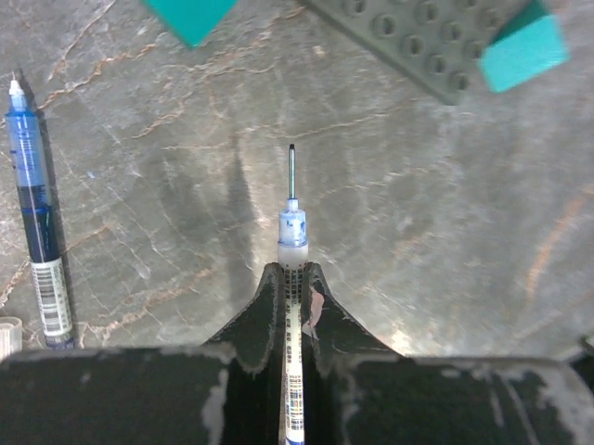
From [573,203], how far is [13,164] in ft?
0.99

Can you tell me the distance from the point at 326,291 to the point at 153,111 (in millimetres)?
97

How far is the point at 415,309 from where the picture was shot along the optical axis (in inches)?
8.95

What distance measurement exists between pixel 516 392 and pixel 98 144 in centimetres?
15.6

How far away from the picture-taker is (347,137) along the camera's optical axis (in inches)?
7.34

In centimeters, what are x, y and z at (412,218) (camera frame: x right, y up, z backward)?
(6.1, 0.2, -21.1)

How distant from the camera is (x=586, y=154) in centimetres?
25.0

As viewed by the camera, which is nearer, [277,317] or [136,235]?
[277,317]

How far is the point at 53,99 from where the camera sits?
0.14 metres

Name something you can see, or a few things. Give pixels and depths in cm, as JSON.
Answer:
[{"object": "grey studded baseplate", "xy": [420, 37], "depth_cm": 17.6}, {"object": "marbled table", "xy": [458, 232], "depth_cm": 22.5}]

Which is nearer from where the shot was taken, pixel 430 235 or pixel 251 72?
pixel 251 72

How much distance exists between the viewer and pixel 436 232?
0.22 m

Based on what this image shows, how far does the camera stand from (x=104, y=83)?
14.6 cm

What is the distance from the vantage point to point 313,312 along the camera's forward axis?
9.7 cm

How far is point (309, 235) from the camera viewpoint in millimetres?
191

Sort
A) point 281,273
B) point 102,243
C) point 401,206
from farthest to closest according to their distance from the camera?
point 401,206, point 102,243, point 281,273

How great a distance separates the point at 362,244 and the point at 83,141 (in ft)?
0.43

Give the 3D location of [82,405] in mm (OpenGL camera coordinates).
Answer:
(-17, -14, -31)
